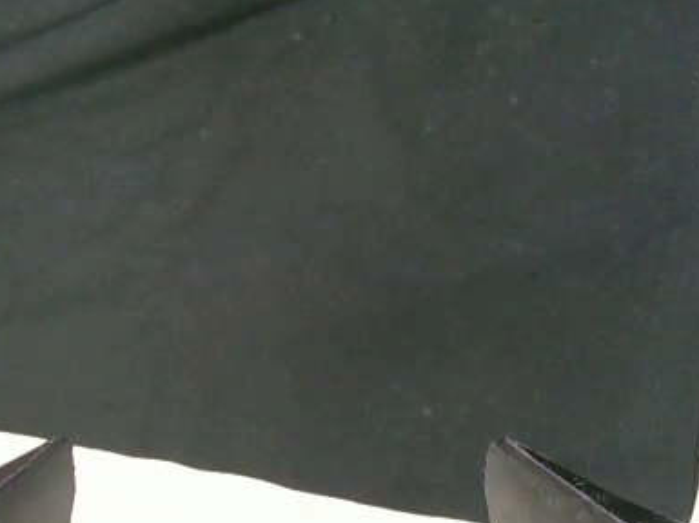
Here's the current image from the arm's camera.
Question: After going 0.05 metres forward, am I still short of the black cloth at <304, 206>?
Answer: yes

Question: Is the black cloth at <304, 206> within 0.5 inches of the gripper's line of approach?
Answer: no

